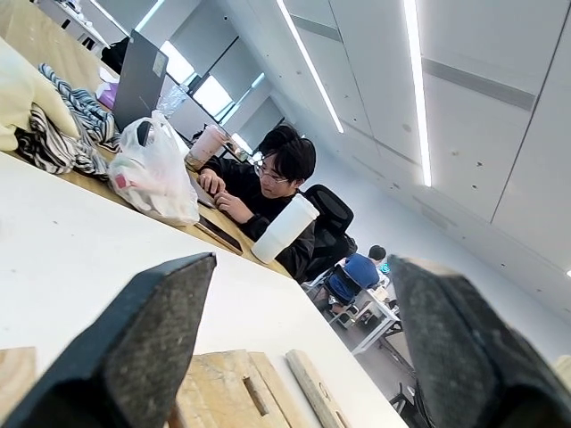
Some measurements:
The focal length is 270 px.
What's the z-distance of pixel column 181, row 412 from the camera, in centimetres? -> 18.4 centimetres or so.
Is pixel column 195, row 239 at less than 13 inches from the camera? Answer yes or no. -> no
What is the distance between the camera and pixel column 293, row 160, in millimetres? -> 911 millimetres from the camera.
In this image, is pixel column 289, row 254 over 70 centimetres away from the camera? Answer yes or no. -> yes
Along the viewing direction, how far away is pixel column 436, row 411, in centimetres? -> 6.6 centimetres or so.
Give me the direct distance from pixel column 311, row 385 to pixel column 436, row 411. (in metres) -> 0.337 metres or so.
